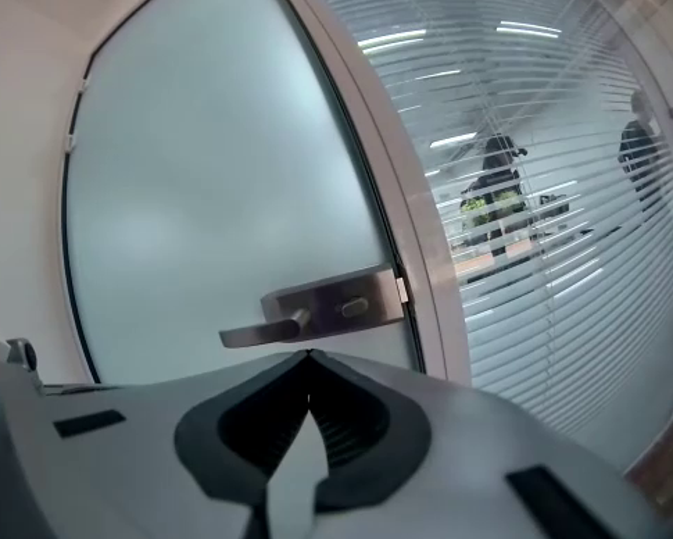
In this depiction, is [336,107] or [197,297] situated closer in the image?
[336,107]

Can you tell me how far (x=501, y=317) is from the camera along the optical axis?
0.241 m

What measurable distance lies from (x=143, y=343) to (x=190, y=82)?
1.830ft

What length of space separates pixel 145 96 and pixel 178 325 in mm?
544

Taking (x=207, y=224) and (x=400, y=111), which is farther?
(x=207, y=224)

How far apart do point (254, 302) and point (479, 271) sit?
0.995ft

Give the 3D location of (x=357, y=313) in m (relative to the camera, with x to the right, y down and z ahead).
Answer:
(0.025, 0.051, 0.246)

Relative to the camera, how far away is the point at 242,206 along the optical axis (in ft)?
0.918

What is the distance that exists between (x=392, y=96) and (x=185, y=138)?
359mm

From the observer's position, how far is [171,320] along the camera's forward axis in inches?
12.13

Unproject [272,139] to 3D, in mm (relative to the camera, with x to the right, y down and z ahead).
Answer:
(-92, -192, 265)

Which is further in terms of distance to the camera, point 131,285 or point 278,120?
point 131,285

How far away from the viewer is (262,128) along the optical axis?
264 mm

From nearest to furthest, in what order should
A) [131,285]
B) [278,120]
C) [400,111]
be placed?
[400,111], [278,120], [131,285]

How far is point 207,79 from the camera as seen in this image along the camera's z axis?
10.27 inches

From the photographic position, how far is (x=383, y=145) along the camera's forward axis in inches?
8.63

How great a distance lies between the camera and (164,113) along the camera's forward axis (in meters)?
0.276

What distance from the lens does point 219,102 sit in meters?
0.265

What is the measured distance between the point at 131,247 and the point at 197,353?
0.843ft

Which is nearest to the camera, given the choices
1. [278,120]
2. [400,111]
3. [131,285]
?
[400,111]

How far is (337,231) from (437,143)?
17.1 cm

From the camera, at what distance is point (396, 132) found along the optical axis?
0.214 m

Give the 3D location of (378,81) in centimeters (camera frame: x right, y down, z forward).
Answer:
(6.1, -23.8, 20.7)
